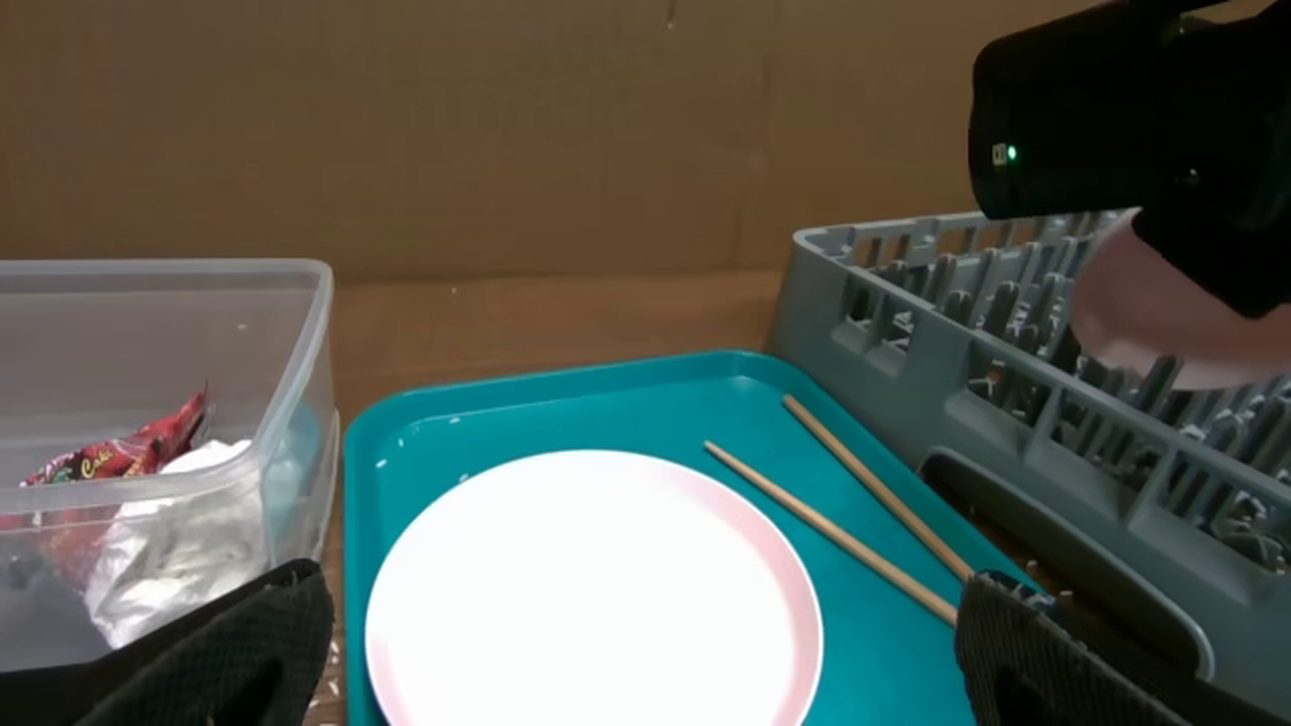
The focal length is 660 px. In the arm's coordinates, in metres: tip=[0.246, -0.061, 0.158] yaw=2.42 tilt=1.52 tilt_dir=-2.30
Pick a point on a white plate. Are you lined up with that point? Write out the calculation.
White plate: at (594, 595)
Where the gripper would land if it went straight down: below the image
Offset right in the image ≈ -0.008 m
Offset up in the image ≈ 0.142 m
Image right, in the arm's axes = (cos(yaw), sin(yaw)) = (cos(2.42), sin(2.42)) = (-0.751, 0.661)
Image up, in the arm's axes = (-sin(yaw), cos(yaw)) = (-0.661, -0.751)
Move = offset right × image right + offset up × image up = -0.008 × (-0.751, 0.661) + 0.142 × (-0.661, -0.751) = (-0.088, -0.112) m
Goal = tip + move = (0.246, -0.061) + (-0.088, -0.112) = (0.158, -0.173) m
Length of the move = √((-0.088)² + (-0.112)²) = 0.142 m
Lined up (within 0.02 m)? 0.142 ≥ 0.02, so no
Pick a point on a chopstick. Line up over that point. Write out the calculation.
Chopstick: at (809, 515)
Where the gripper would land if it went straight down: below the image
Offset right in the image ≈ 0.104 m
Offset up in the image ≈ 0.203 m
Image right, in the arm's axes = (cos(yaw), sin(yaw)) = (cos(2.42), sin(2.42)) = (-0.751, 0.661)
Image up, in the arm's axes = (-sin(yaw), cos(yaw)) = (-0.661, -0.751)
Move = offset right × image right + offset up × image up = 0.104 × (-0.751, 0.661) + 0.203 × (-0.661, -0.751) = (-0.212, -0.084) m
Goal = tip + move = (0.246, -0.061) + (-0.212, -0.084) = (0.034, -0.145) m
Length of the move = √((-0.212)² + (-0.084)²) = 0.228 m
Lined up to begin with (within 0.02 m)? 0.228 ≥ 0.02, so no
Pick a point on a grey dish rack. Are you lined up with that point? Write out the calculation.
Grey dish rack: at (1122, 466)
Where the gripper would land if it went straight down: below the image
Offset right in the image ≈ 0.235 m
Offset up in the image ≈ 0.178 m
Image right, in the arm's axes = (cos(yaw), sin(yaw)) = (cos(2.42), sin(2.42)) = (-0.751, 0.661)
Image up, in the arm's axes = (-sin(yaw), cos(yaw)) = (-0.661, -0.751)
Move = offset right × image right + offset up × image up = 0.235 × (-0.751, 0.661) + 0.178 × (-0.661, -0.751) = (-0.294, 0.022) m
Goal = tip + move = (0.246, -0.061) + (-0.294, 0.022) = (-0.048, -0.039) m
Length of the move = √((-0.294)² + 0.022²) = 0.295 m
Lined up (within 0.02 m)? 0.295 ≥ 0.02, so no
